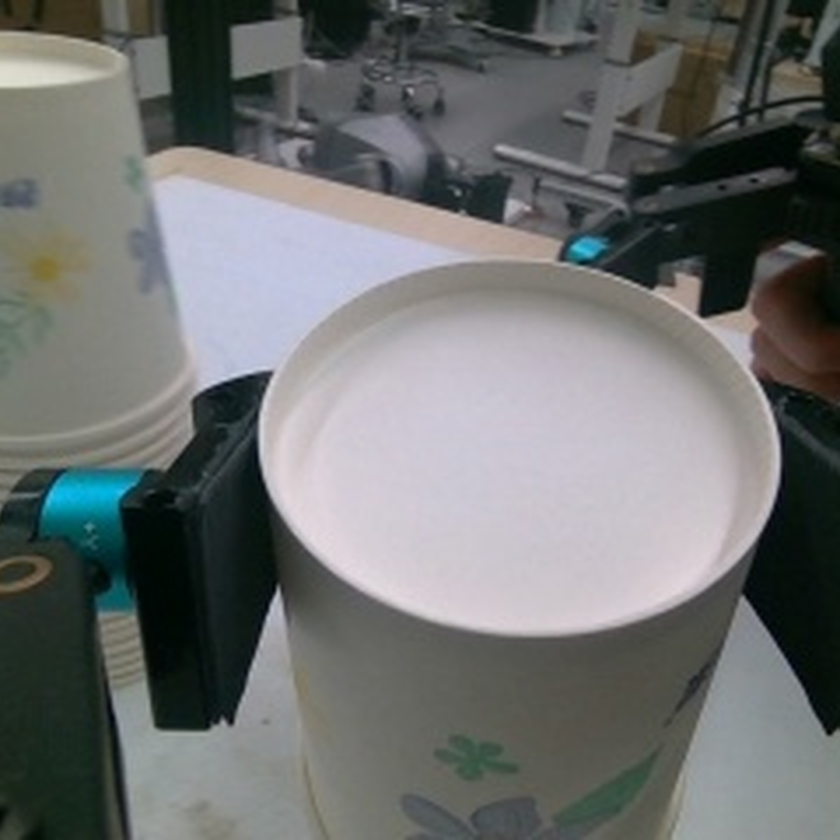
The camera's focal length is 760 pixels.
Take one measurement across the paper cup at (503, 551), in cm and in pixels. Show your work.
True size ≈ 4.9 cm
Edges: (278, 551), (750, 551)
Size in pixels = 750 - 278 = 472 px
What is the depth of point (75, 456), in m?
0.189
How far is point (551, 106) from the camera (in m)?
3.507
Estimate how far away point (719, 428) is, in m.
0.090
